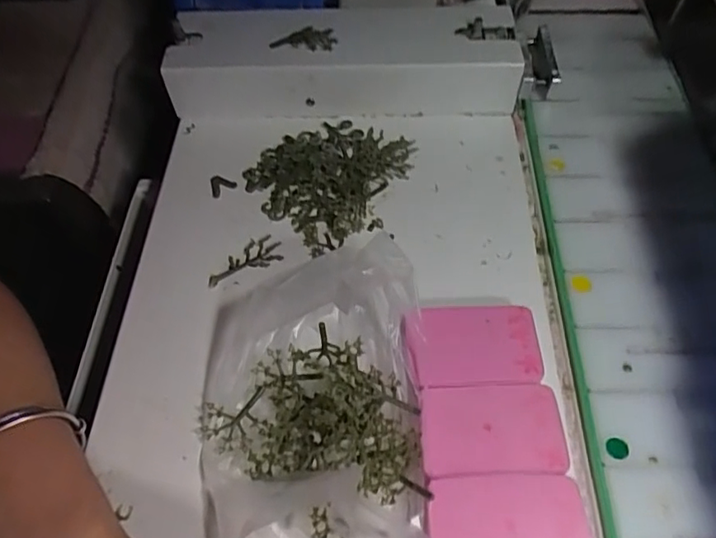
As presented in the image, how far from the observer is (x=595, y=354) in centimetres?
31.0

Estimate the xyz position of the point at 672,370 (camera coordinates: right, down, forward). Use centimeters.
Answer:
(16.9, 5.5, 30.2)

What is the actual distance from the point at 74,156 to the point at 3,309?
0.264m

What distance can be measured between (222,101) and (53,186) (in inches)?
7.97

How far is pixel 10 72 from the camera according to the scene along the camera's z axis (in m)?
0.664

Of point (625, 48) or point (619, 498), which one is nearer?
point (619, 498)

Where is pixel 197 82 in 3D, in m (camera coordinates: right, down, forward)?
(-0.119, -0.138, 0.417)

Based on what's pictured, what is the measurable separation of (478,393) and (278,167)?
21.0 cm

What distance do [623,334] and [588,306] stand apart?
0.079 feet

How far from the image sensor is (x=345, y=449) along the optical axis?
10.84 inches

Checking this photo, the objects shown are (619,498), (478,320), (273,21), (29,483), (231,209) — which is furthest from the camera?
(273,21)

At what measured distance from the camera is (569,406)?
308 millimetres

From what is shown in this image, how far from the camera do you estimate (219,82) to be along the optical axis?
0.419 metres

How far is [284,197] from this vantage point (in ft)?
1.257

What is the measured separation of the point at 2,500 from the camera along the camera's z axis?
0.230m

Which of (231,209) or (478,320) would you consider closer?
(478,320)

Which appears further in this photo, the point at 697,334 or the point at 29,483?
the point at 697,334

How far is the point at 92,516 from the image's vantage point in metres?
0.220

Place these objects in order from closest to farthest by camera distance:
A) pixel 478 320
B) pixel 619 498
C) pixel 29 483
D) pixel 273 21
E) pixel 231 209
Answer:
pixel 29 483 < pixel 619 498 < pixel 478 320 < pixel 231 209 < pixel 273 21

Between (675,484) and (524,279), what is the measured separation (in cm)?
13.3

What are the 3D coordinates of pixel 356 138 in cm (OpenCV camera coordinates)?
(-0.1, -9.6, 41.2)

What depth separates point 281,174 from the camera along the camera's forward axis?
39.2 cm

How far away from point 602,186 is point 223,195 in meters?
0.258
